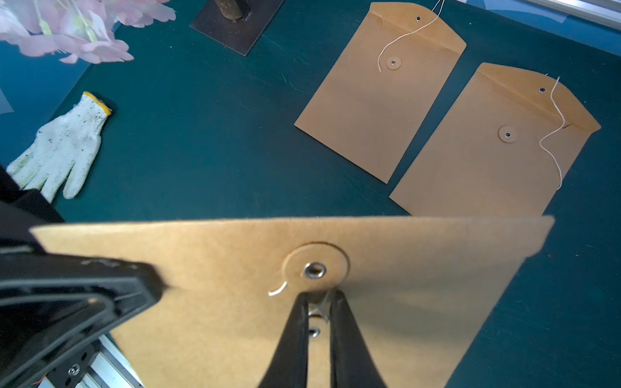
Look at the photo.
[request] Who is nearer to the camera, pixel (222, 134) or the clasp disc seen at (315, 267)? Answer in a sentence.
[reply] Looking at pixel (222, 134) and the clasp disc seen at (315, 267), the camera sits closer to the clasp disc seen at (315, 267).
[request] Pixel (412, 295) — depth? Answer in a sentence.
[reply] Pixel (412, 295) sits 9.5 centimeters from the camera.
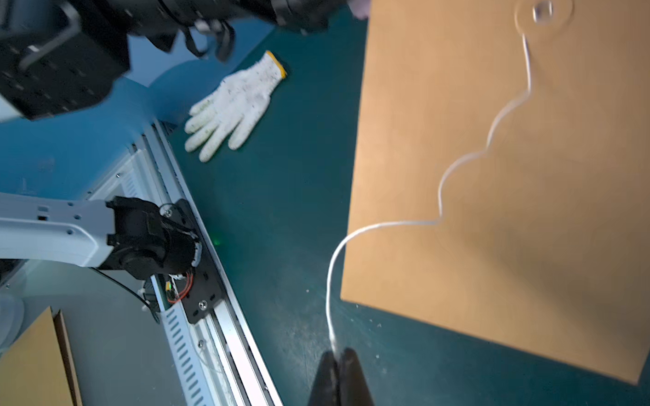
[request] Who is nearer to the camera, the round clasp seen at (543, 11) or the white work glove seen at (235, 105)? Answer in a sentence.
[reply] Looking at the round clasp seen at (543, 11) and the white work glove seen at (235, 105), the camera sits closer to the round clasp.
[request] Pixel (313, 340) — depth? Answer in a sentence.
[reply] Pixel (313, 340) sits 40.6 centimeters from the camera.
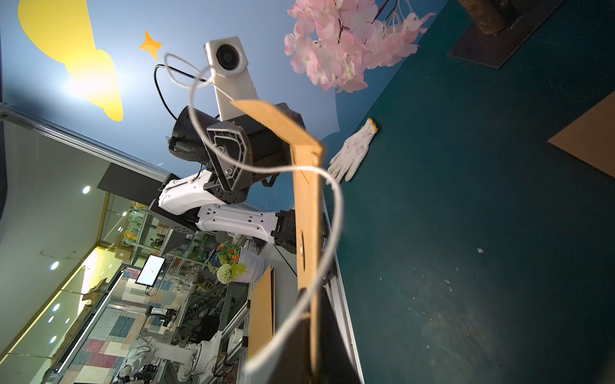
[request] Who is nearer to the camera, pixel (477, 135) or pixel (374, 141)? Answer in a sentence.
[reply] Looking at pixel (477, 135) and pixel (374, 141), the camera sits closer to pixel (477, 135).
[request] Pixel (501, 234) — depth? Answer in a sentence.
[reply] Pixel (501, 234) sits 27.6 centimeters from the camera.
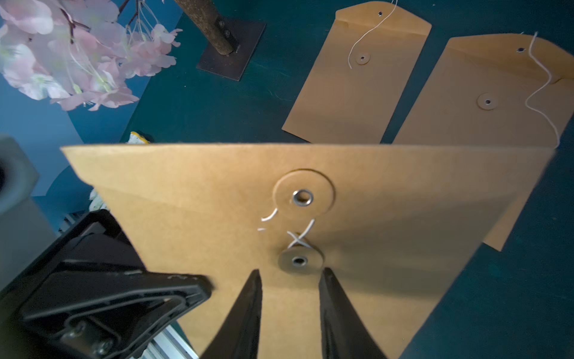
[request] Who is nearer to the camera, the brown file bag seen at (350, 93) or pixel (340, 239)? Answer in a sentence.
[reply] Looking at the brown file bag seen at (350, 93) and pixel (340, 239), the camera sits closer to pixel (340, 239).
[request] Pixel (226, 191) — depth? Answer in a sentence.
[reply] Pixel (226, 191) sits 8.3 centimeters from the camera.
